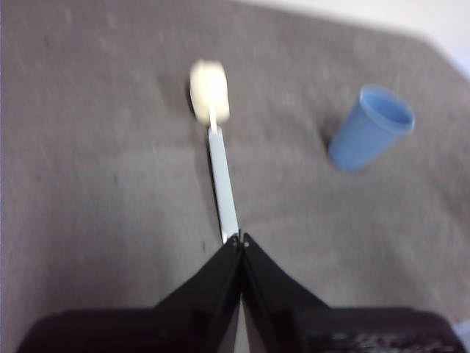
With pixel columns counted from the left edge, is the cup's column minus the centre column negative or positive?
positive
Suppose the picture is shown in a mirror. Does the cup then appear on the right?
no
